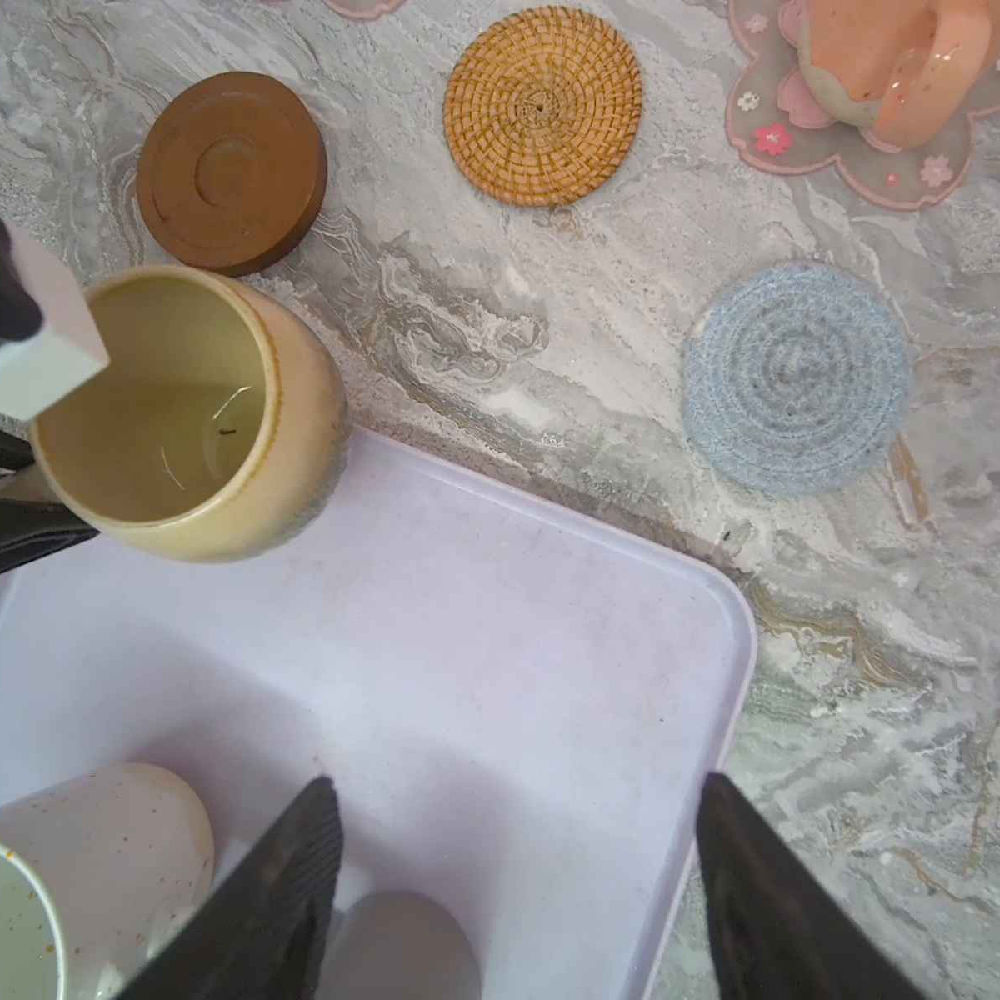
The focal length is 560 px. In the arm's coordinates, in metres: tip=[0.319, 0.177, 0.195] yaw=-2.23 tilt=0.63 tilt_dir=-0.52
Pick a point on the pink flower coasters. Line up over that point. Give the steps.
Pink flower coasters: at (770, 105)
Where the gripper would land: (549, 668)
Error right in the picture ~ 0.117 m
Error up in the picture ~ 0.269 m
Picture right, in the arm's axes = (cos(yaw), sin(yaw)) = (cos(-2.23), sin(-2.23)) = (-0.612, -0.790)
Picture up, in the arm's axes = (-sin(yaw), cos(yaw)) = (0.790, -0.612)
Move = error right * picture right + error up * picture up = 0.117 * (-0.612, -0.790) + 0.269 * (0.790, -0.612) = (0.141, -0.257) m
Goal = tip + move = (0.319, 0.177) + (0.141, -0.257) = (0.460, -0.080) m
Length of the move = sqrt(0.141**2 + (-0.257)**2) = 0.293 m
Lined up before moving (within 0.02 m)? 0.293 >= 0.02, so no
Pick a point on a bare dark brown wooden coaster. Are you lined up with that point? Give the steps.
Bare dark brown wooden coaster: at (231, 169)
Where the gripper would land: (549, 668)
Error right in the picture ~ -0.180 m
Error up in the picture ~ 0.253 m
Picture right, in the arm's axes = (cos(yaw), sin(yaw)) = (cos(-2.23), sin(-2.23)) = (-0.612, -0.790)
Picture up, in the arm's axes = (-sin(yaw), cos(yaw)) = (0.790, -0.612)
Move = error right * picture right + error up * picture up = -0.180 * (-0.612, -0.790) + 0.253 * (0.790, -0.612) = (0.310, -0.013) m
Goal = tip + move = (0.319, 0.177) + (0.310, -0.013) = (0.629, 0.164) m
Length of the move = sqrt(0.310**2 + (-0.013)**2) = 0.310 m
Lined up (within 0.02 m)? 0.310 >= 0.02, so no
